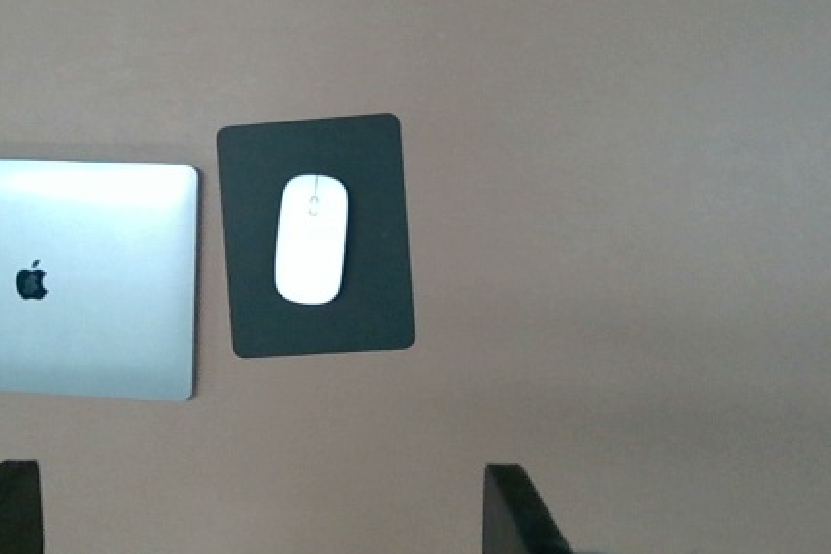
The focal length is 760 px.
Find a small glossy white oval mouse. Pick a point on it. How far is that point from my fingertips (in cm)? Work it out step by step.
Where the fingertips would meet: pixel (261, 503), depth ~ 16.4 cm
Small glossy white oval mouse: pixel (309, 263), depth ~ 64.7 cm
Ahead = object depth - fingertip depth = 64.7 - 16.4 = 48.3 cm
Right of the fingertips ~ 1.1 cm
Down from the fingertips ~ -2.4 cm
Straight-line distance = sqrt(ahead**2 + right**2 + down**2) = sqrt(48.3**2 + 1.1**2 + (-2.4)**2) = 48.4 cm
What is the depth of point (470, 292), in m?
0.662
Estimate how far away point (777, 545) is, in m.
0.646
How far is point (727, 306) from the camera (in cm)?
64.7
